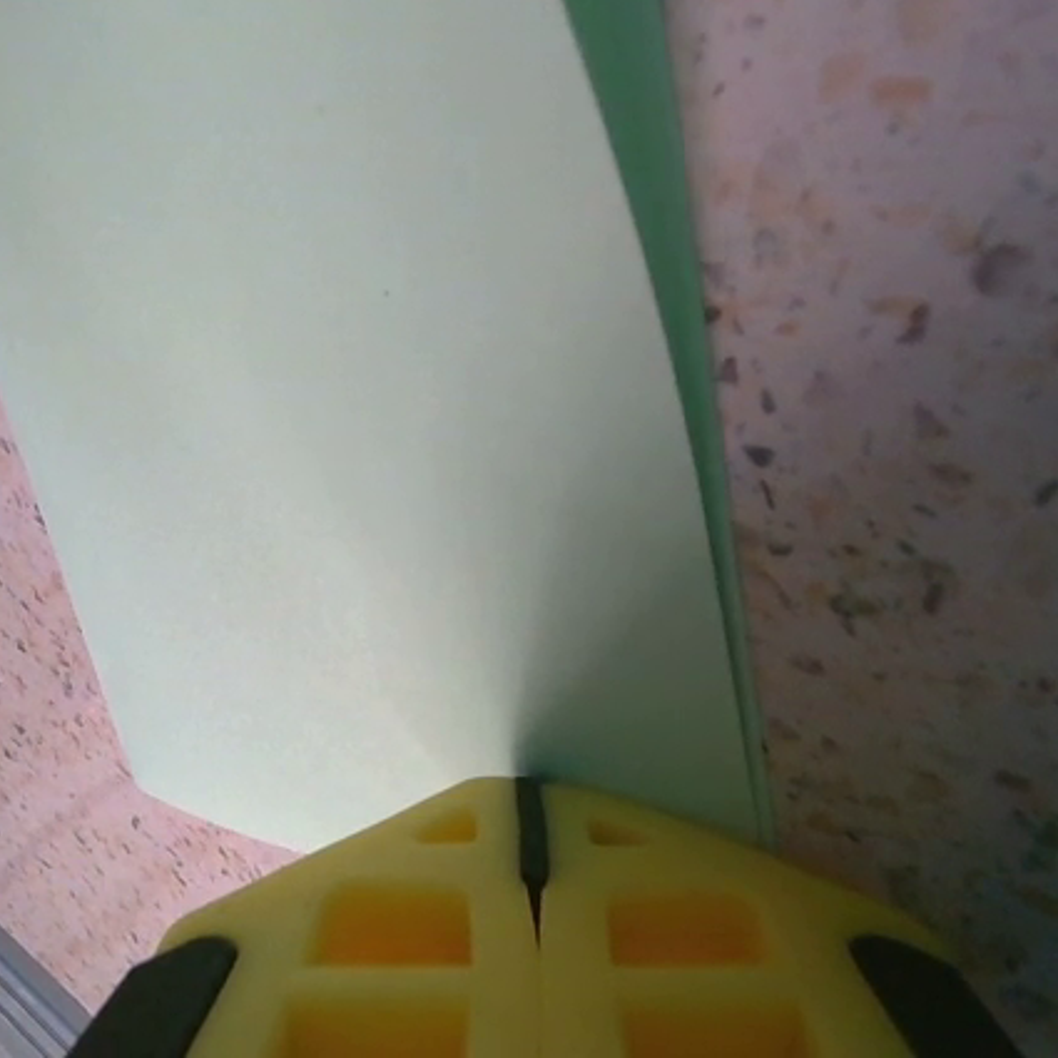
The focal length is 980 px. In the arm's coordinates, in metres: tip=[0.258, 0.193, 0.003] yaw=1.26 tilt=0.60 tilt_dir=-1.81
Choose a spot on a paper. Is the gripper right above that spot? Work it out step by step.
Paper: at (302, 362)
Going straight down, the gripper lands at: (547, 827)
Error right in the image ≈ -0.024 m
Error up in the image ≈ 0.043 m
Image right, in the arm's axes = (cos(yaw), sin(yaw)) = (cos(1.26), sin(1.26)) = (0.306, 0.952)
Image up, in the arm's axes = (-sin(yaw), cos(yaw)) = (-0.952, 0.306)
Move = error right · image right + error up · image up = -0.024 · (0.306, 0.952) + 0.043 · (-0.952, 0.306) = (-0.048, -0.010) m
Goal = tip + move = (0.258, 0.193) + (-0.048, -0.010) = (0.210, 0.183) m
Length of the move = √((-0.048)² + (-0.010)²) = 0.049 m
Lined up (within 0.02 m)? 0.049 ≥ 0.02, so no
